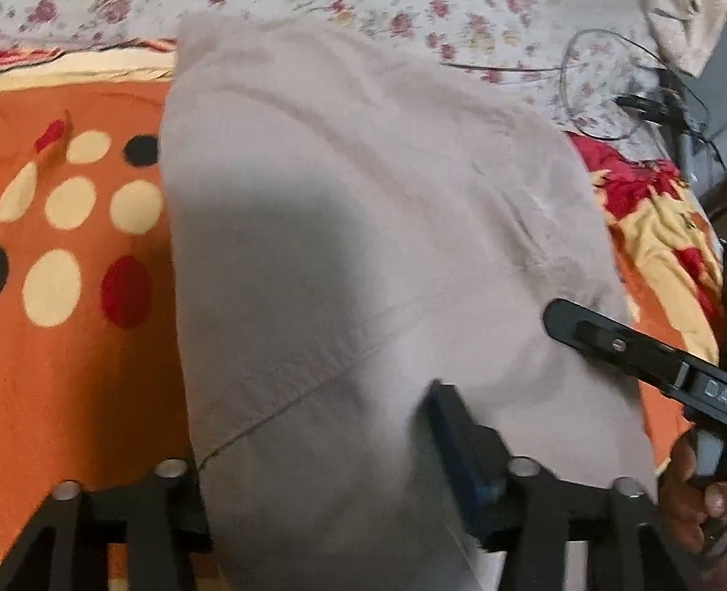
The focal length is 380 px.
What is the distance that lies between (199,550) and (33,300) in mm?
130

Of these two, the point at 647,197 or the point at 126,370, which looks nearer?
the point at 126,370

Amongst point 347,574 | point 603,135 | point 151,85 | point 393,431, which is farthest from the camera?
point 603,135

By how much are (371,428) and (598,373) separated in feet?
0.390

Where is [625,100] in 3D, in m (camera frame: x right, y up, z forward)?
(0.511, 0.375, 0.532)

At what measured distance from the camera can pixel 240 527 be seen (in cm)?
7.9

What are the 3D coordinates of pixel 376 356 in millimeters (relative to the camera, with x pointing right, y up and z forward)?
(4, -18, 111)

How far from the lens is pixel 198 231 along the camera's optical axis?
4.23 inches

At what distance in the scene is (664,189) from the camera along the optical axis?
420 millimetres

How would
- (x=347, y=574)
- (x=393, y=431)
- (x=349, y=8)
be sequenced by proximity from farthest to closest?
(x=349, y=8) > (x=393, y=431) > (x=347, y=574)

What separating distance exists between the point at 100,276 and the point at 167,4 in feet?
0.914

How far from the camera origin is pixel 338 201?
12.1cm

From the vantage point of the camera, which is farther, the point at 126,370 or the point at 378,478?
the point at 126,370

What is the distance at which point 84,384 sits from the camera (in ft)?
0.377

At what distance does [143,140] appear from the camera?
7.52 inches

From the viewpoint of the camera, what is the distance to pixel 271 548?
78 mm

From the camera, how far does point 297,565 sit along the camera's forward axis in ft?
0.254

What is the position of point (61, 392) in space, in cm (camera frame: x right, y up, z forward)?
(-11.6, -3.8, 10.9)

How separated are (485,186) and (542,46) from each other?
0.444 metres

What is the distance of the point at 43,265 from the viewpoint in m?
0.125

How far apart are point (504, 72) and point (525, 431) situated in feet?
1.518

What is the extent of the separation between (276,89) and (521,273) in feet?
0.410

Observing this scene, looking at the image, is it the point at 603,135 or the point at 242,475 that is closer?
the point at 242,475
